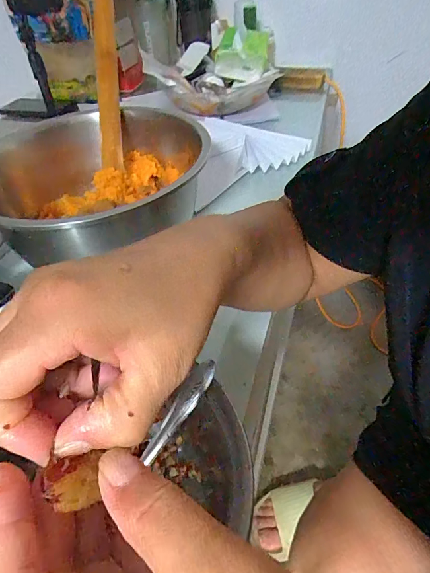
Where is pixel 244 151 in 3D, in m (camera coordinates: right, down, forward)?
(0.048, -0.218, 0.610)

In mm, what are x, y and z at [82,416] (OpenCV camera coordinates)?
(-52, 50, 150)

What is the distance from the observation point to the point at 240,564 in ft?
0.379

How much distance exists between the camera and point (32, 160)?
497 millimetres

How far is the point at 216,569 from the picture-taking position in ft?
0.374

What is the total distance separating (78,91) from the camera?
0.827 metres

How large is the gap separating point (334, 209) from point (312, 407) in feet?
2.185

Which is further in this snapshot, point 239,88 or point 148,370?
point 239,88

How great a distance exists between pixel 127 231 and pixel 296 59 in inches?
31.18

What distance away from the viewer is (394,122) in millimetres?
281

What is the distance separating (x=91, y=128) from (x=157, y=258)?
0.427m

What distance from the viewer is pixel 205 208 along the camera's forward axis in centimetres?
51.9

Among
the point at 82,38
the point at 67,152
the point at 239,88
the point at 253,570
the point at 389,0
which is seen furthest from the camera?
the point at 389,0

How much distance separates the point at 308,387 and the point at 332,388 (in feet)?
0.185

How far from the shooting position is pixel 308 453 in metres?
0.807

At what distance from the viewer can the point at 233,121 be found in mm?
702

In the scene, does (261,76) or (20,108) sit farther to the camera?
(20,108)

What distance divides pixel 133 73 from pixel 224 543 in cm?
99.1

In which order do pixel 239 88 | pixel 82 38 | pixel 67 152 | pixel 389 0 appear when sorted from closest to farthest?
pixel 67 152
pixel 239 88
pixel 82 38
pixel 389 0

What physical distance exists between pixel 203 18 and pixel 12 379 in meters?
1.123

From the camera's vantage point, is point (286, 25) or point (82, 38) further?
point (286, 25)

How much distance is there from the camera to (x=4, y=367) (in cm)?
13.3

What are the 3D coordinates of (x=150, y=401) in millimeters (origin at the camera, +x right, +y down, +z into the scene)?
(-26, 46, 154)
